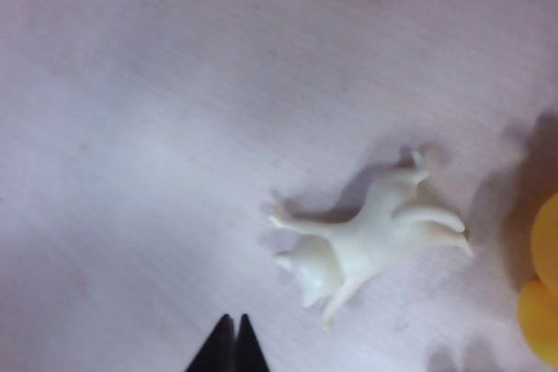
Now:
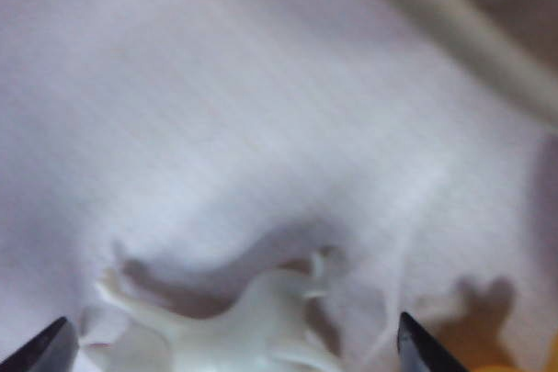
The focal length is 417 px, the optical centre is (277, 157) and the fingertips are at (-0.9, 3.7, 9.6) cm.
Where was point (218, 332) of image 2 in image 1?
[357, 222]
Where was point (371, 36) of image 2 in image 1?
out of view
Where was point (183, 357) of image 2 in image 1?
[338, 244]
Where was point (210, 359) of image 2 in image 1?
[357, 241]
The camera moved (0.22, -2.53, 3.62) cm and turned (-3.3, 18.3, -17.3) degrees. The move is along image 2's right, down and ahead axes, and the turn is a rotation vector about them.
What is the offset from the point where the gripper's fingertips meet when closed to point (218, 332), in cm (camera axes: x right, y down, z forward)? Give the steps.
Same point in image 1: (357, 222)
Lens distortion: small
Without the rotation = (357, 222) rotated by (3.3, -18.3, 17.3) degrees = (205, 198)
Parallax in y = 198 − 332 = -134 px
Pixels from centre = 198 − 157 = 41 px
Depth = (focal length × move down − pixels from centre × move ahead) / parallax = (417 × (-2.53) − 41 × 3.62) / (-134) = (-1055.01 − 148.42) / (-134) = -1203.43 / (-134) = 9.0 cm
Right of the camera = (x − centre x) × depth / focal length = (218 − 277) × 9.0 / 417 = -1.3 cm
Down from the camera = (y − centre y) × depth / focal length = (332 − 157) × 9.0 / 417 = 3.8 cm
Offset = (right, down, depth) − fingertips = (-1.3, 3.8, 9.0) − (-0.9, 3.7, 9.6) = (-0.4, 0.1, -0.6) cm
If I closed now, would that point be between the fingertips? yes
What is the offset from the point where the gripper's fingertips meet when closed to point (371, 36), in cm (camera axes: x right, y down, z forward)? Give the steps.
Same point in image 1: out of view, so can't triangulate
Depth ≈ 9.3 cm
Right of the camera = (x − centre x) × depth / focal length = (371 − 277) × 9.3 / 417 = 2.1 cm
Down from the camera = (y − centre y) × depth / focal length = (36 − 157) × 9.3 / 417 = -2.7 cm
Offset = (right, down, depth) − fingertips = (2.1, -2.7, 9.3) − (-0.9, 3.7, 9.6) = (3.0, -6.4, -0.3) cm
If I closed now, would that point be between the fingertips? no
